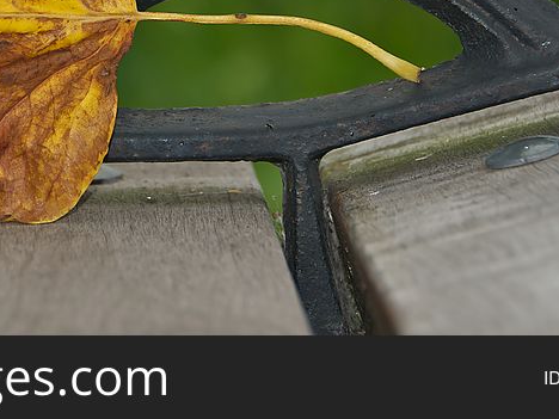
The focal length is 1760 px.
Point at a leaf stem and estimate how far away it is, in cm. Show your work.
Position in the image: (289, 20)
Opposite edges: (134, 13), (421, 68)
Size in pixels = √((421 - 134)² + (68 - 13)²) = 292 px
Physical size ≈ 5.0 cm
Distance from the camera = focal length × physical size / size in pixels = 1760 × 5.0 / 292 = 30.1 cm
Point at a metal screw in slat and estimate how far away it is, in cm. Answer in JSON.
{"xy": [526, 152], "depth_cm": 29.1}
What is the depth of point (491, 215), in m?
0.268
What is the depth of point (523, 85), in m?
0.300
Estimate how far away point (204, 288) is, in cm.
25.9
